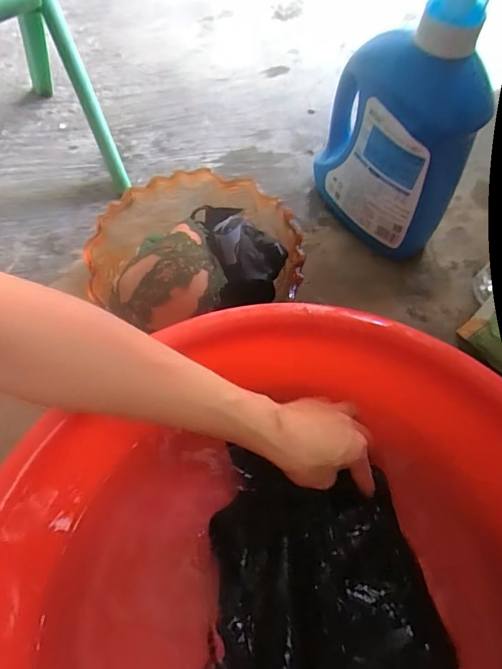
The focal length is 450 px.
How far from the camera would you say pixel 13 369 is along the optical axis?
26.2 centimetres

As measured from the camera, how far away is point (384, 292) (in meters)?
0.594

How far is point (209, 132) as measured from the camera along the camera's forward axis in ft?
2.415

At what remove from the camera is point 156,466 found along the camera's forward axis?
450 millimetres

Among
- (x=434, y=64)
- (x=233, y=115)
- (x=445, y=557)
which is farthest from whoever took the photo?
(x=233, y=115)

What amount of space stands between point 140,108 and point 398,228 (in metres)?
0.499

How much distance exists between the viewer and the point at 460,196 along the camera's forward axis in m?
0.675

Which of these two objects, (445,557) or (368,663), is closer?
(368,663)

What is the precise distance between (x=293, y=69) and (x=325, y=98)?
0.108 metres

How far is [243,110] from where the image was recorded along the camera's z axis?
75.3 cm

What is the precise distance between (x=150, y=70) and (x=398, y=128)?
54.9 centimetres

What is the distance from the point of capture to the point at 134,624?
14.76 inches

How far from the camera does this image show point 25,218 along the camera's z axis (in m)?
0.655

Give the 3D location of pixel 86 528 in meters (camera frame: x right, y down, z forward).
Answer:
(-0.155, 0.183, 0.421)

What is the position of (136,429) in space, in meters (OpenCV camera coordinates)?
(-0.114, 0.095, 0.446)

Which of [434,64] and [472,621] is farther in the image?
[434,64]

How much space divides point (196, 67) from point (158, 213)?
0.390m

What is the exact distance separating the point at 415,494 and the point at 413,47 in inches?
17.13

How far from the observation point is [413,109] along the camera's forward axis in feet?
1.555

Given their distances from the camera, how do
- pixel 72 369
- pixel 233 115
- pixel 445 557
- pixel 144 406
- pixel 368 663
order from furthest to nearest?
pixel 233 115
pixel 445 557
pixel 368 663
pixel 144 406
pixel 72 369

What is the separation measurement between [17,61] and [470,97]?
0.835m

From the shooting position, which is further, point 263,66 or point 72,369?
point 263,66

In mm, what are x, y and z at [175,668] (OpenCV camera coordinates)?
(-59, 262, 354)
